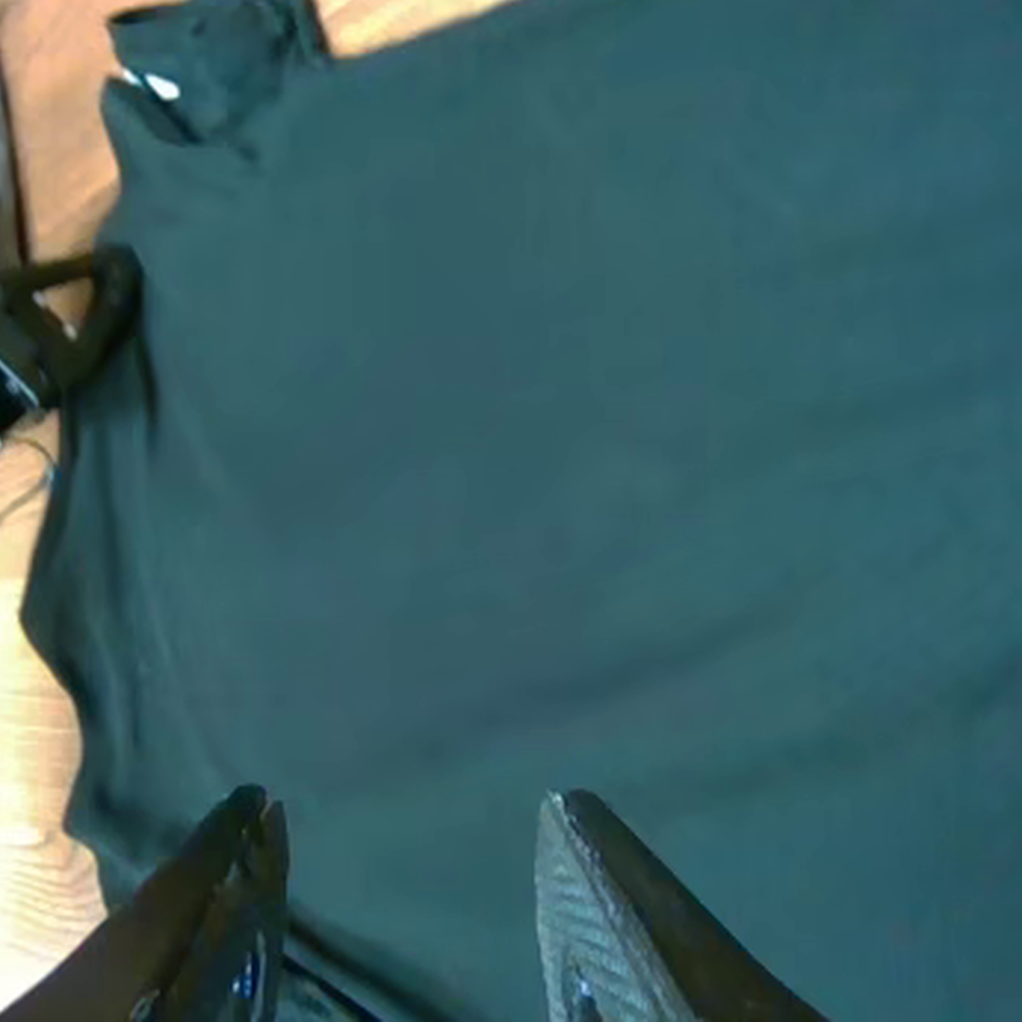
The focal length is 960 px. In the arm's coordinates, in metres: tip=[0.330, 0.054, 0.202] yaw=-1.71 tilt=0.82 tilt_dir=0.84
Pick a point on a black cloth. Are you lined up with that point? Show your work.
Black cloth: pixel (716, 429)
Going straight down, the gripper lands at: (942, 613)
Gap right in the image ~ -0.065 m
Gap up in the image ~ 0.051 m
Image right, in the arm's axes = (cos(yaw), sin(yaw)) = (cos(-1.71), sin(-1.71)) = (-0.139, -0.990)
Image up, in the arm's axes = (-sin(yaw), cos(yaw)) = (0.990, -0.139)
Move = gap right * image right + gap up * image up = -0.065 * (-0.139, -0.990) + 0.051 * (0.990, -0.139) = (0.060, 0.057) m
Goal = tip + move = (0.330, 0.054) + (0.060, 0.057) = (0.390, 0.111) m
Distance to move = sqrt(0.060**2 + 0.057**2) = 0.083 m
Lined up (within 0.02 m)? 0.083 >= 0.02, so no
